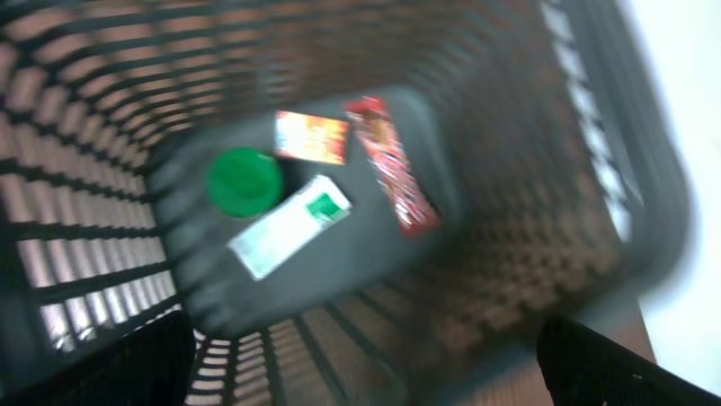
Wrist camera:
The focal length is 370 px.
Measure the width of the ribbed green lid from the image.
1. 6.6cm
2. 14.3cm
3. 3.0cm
1
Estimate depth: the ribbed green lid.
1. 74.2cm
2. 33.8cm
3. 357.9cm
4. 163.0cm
2
